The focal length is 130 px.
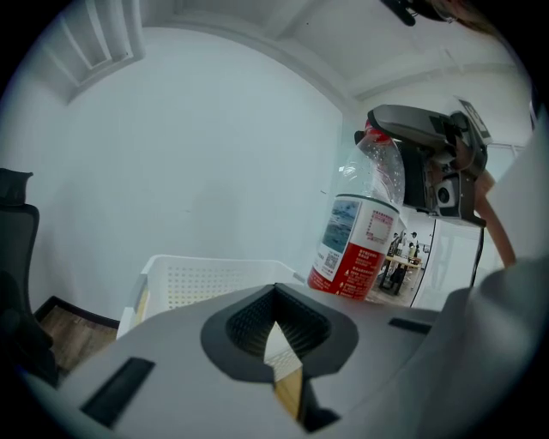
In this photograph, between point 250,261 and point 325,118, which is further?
point 325,118

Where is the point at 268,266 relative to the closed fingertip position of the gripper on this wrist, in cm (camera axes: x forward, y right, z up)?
(28.1, -2.6, -9.3)

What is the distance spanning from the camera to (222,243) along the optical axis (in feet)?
2.54

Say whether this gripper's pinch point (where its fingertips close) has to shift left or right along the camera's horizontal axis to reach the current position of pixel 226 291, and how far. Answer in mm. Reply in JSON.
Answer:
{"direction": "left", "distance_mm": 144}

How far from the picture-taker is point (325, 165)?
114.7 cm

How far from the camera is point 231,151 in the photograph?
2.351 ft

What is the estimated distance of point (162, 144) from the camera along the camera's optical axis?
515 mm

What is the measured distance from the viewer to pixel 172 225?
613mm

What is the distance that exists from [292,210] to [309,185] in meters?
0.27

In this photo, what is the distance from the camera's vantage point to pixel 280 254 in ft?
3.34

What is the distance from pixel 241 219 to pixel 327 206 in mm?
857

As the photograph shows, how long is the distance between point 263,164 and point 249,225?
431mm

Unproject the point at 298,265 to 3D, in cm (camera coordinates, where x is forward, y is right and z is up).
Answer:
(114.7, 21.5, -42.3)

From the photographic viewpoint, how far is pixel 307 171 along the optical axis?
1.04 metres

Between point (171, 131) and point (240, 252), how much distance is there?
2.805 feet

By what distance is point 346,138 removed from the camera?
1171 millimetres

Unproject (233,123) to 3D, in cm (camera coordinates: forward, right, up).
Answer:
(68.9, -25.9, 60.8)

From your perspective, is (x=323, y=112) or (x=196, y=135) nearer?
(x=196, y=135)

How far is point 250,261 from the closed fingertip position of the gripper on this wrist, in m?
0.27

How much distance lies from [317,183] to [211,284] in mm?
1115

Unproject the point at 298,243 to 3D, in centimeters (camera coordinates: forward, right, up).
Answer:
(110.7, 21.1, -21.2)

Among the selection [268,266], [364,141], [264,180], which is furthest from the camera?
[264,180]

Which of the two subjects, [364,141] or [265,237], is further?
[265,237]

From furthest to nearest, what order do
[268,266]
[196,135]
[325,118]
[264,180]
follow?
1. [325,118]
2. [264,180]
3. [196,135]
4. [268,266]

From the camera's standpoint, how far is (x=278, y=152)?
0.88m

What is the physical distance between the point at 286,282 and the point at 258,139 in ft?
2.82

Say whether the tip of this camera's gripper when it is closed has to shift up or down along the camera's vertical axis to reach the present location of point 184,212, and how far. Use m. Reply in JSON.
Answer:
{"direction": "up", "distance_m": 0.096}
